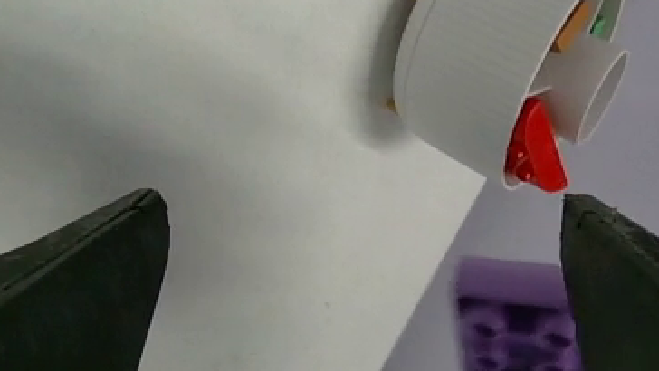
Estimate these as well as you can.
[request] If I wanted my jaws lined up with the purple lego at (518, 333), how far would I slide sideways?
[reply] For the purple lego at (518, 333): 4 centimeters to the right.
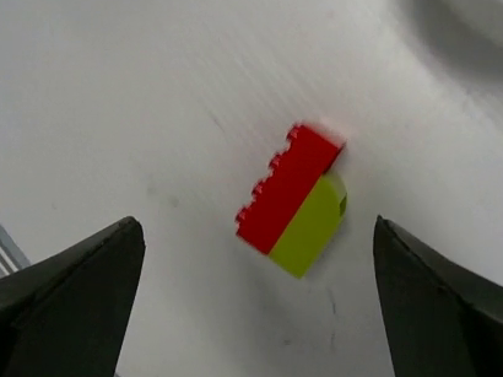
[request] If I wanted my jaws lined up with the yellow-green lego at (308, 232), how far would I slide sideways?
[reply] For the yellow-green lego at (308, 232): 2 centimeters to the right.
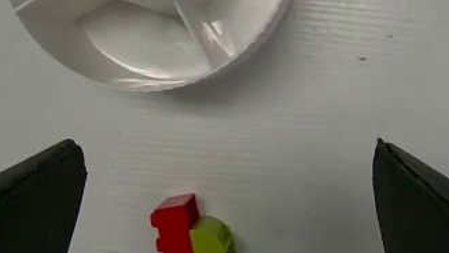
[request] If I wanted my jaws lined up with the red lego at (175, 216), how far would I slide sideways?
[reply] For the red lego at (175, 216): 4 centimeters to the left.
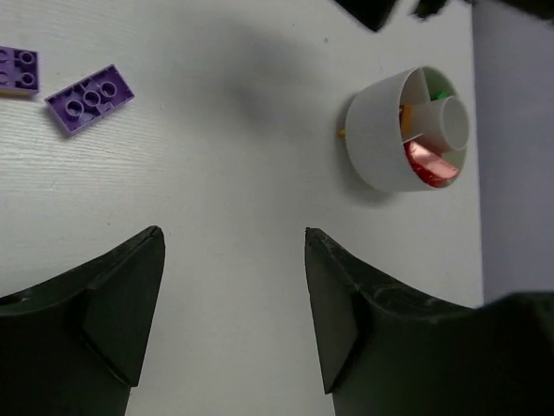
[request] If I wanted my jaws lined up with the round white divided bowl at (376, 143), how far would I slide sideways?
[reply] For the round white divided bowl at (376, 143): 15 centimeters to the right.
